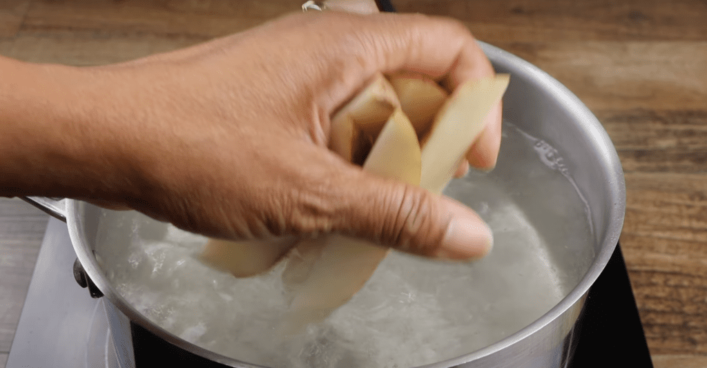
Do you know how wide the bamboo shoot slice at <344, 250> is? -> about 26 millimetres
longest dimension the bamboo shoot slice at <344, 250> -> about 96 millimetres
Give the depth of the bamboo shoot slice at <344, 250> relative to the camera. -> about 389 millimetres
